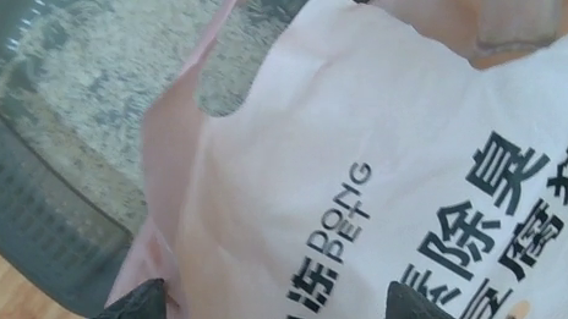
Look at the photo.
1. Is the left half of the image free of the part of the bag located at 391,169?
Yes
2. If the robot turned its wrist camera as little as possible so that the bag located at 391,169 just slipped out of view, would it turn left or right?
Left
3. If a hand at the photo's centre retreats from the litter box located at 63,16, does it go left or right?
Right
